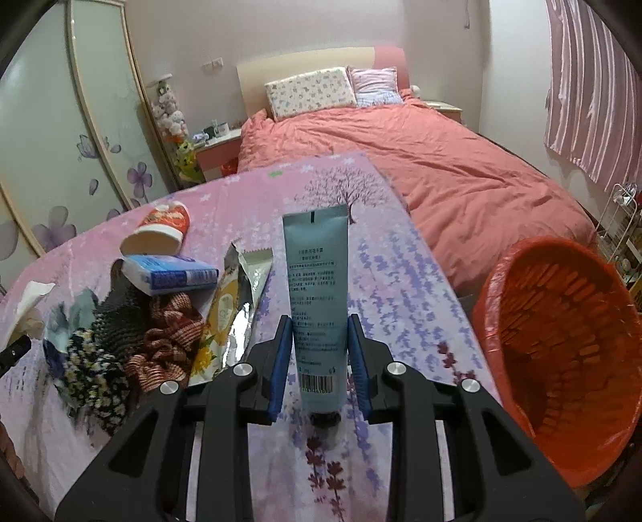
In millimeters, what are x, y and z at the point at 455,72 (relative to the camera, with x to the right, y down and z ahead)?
(1419, -1998, 1756)

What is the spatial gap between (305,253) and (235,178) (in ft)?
1.082

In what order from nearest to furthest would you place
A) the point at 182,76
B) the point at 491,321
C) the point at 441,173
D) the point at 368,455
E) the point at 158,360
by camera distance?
the point at 368,455
the point at 158,360
the point at 491,321
the point at 441,173
the point at 182,76

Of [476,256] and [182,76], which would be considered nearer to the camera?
[476,256]

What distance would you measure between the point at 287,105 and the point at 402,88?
42.27 inches

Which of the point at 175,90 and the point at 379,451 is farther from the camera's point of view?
the point at 175,90

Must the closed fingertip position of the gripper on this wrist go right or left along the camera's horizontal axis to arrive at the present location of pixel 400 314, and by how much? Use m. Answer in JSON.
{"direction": "right", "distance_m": 0.055}

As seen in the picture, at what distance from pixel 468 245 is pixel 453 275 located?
4.19 inches

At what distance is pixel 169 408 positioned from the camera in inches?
1.99

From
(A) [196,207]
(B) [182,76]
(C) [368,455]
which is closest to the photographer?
(C) [368,455]

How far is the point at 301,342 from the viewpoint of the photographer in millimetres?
105

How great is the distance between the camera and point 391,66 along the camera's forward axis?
1637 millimetres

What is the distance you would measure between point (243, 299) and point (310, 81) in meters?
2.014

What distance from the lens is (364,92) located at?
167.1cm

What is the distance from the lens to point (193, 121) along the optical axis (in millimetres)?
1746

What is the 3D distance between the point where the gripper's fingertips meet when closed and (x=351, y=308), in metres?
0.052

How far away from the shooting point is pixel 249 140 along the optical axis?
136.1 cm

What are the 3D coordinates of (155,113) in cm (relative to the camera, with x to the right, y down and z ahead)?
(-137.3, -122.4, 144.2)

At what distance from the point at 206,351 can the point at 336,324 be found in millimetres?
100

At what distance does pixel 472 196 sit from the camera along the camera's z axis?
2.240 feet

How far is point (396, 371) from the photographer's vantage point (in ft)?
0.234

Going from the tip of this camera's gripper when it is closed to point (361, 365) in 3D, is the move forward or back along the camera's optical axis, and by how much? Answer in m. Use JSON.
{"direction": "back", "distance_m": 0.049}

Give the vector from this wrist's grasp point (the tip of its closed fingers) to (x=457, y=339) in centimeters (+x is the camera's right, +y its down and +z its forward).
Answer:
(9.2, 1.7, 1.6)

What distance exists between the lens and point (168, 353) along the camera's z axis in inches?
5.33

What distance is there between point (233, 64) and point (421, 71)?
1764 mm

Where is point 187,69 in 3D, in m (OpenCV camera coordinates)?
(-1.135, -1.635, 1.398)

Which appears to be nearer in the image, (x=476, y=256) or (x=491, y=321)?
(x=491, y=321)
